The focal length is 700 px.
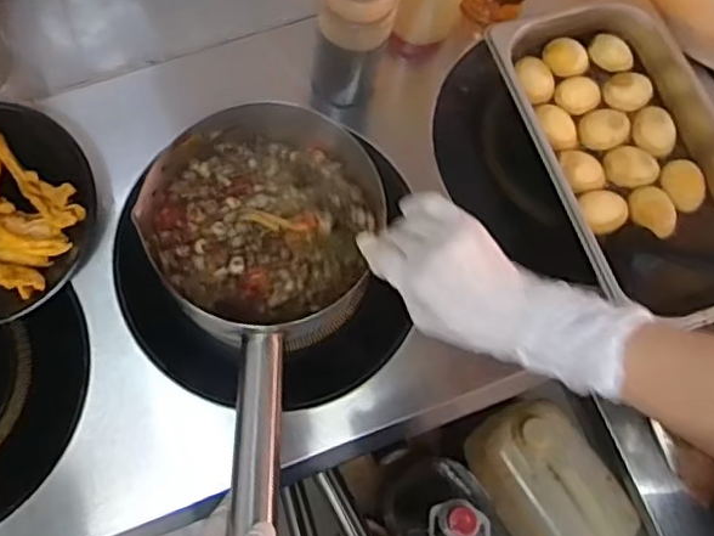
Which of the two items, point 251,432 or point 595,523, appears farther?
point 595,523

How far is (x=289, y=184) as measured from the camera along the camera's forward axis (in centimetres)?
68.2

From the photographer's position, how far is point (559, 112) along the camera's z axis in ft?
2.301

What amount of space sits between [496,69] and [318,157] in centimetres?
20.3

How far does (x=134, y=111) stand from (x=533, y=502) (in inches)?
34.46

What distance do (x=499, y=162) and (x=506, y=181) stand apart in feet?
0.074

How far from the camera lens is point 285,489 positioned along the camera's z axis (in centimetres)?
98.9

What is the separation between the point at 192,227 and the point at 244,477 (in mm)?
239

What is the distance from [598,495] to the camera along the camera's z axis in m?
1.138

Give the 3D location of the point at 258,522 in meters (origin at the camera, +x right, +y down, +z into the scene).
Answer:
(-0.072, 0.178, 0.503)

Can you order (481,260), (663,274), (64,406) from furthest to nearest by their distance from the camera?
(663,274), (64,406), (481,260)

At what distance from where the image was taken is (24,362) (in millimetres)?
610

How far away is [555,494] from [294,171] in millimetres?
745

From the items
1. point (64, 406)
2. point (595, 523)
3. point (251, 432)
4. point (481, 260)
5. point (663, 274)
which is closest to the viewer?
point (481, 260)

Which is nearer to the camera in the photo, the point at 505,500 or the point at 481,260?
the point at 481,260

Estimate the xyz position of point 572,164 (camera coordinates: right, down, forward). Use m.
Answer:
(0.202, -0.099, 0.683)

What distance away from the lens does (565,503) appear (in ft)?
3.761

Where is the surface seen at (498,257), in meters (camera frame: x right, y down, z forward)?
(0.097, -0.009, 0.503)

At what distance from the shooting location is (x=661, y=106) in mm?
741

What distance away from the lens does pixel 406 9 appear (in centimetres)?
67.0

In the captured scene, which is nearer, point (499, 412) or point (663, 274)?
point (663, 274)

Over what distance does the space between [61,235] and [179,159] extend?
0.123 meters

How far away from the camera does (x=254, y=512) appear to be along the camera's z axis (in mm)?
507
